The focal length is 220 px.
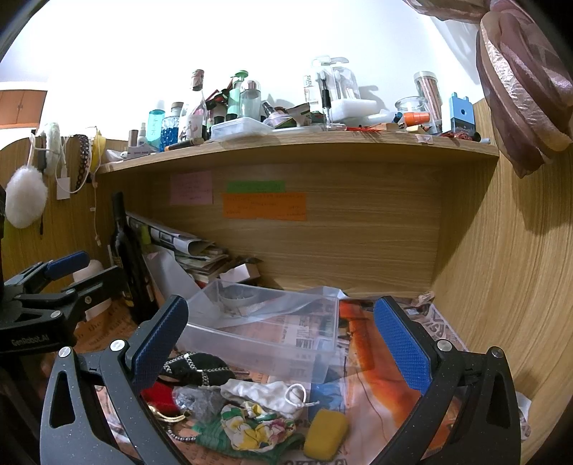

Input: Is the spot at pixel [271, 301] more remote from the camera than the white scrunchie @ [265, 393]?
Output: Yes
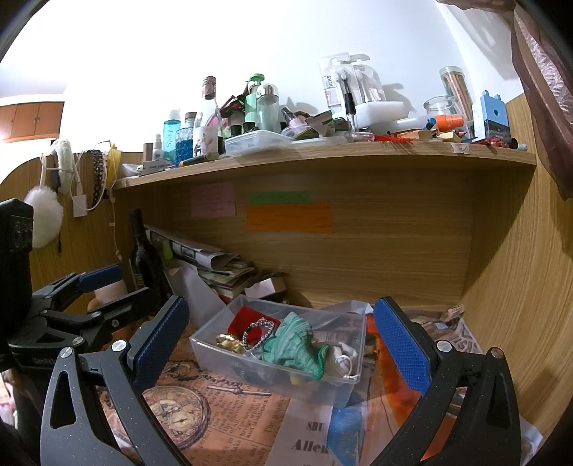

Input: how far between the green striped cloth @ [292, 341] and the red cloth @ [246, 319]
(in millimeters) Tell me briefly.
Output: They're about 134 mm apart.
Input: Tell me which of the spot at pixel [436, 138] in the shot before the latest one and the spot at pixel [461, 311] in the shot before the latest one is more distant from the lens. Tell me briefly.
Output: The spot at pixel [461, 311] in the shot before the latest one lies farther out.
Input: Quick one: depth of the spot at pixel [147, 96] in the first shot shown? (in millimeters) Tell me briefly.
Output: Roughly 542 mm from the viewpoint.
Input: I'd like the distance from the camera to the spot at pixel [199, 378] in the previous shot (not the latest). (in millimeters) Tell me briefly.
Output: The depth is 221 mm.
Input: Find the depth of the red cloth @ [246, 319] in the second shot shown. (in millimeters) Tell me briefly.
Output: The depth is 365 mm.
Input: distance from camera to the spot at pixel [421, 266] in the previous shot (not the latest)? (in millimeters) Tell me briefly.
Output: It's roughly 439 mm from the lens.
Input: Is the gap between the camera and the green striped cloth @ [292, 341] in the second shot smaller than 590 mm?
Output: Yes
